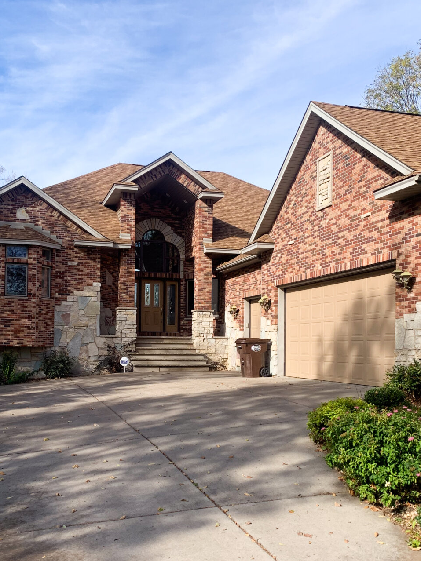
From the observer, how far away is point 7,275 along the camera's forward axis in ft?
57.5

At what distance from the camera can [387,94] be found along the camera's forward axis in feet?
102

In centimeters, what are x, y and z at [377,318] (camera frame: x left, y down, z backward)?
(-359, 83, -1217)

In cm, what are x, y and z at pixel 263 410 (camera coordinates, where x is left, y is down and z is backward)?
(-92, 225, -961)

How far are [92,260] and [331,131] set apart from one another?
886cm

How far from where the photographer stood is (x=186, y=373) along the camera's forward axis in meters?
17.3

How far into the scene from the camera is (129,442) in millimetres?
7451

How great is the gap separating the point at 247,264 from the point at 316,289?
14.6 feet

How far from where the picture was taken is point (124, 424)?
8613 millimetres

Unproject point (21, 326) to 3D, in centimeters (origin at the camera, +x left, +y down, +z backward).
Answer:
(592, 143, -1742)

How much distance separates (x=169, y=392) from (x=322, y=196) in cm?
635

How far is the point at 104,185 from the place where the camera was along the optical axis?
931 inches

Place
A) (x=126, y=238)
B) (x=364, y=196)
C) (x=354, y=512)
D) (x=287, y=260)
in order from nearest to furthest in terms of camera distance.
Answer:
1. (x=354, y=512)
2. (x=364, y=196)
3. (x=287, y=260)
4. (x=126, y=238)

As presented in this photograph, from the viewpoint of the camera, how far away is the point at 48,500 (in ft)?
17.5

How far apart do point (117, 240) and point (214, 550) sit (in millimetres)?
15911

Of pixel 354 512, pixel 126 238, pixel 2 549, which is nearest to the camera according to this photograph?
pixel 2 549

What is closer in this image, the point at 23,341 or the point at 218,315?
the point at 23,341

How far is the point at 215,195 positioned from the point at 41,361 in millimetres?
8359

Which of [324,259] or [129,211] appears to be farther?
[129,211]

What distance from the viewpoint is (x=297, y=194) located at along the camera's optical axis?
52.0ft

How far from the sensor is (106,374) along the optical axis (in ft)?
57.6

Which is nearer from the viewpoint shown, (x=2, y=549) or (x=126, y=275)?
(x=2, y=549)

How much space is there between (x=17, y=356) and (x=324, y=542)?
1501 cm
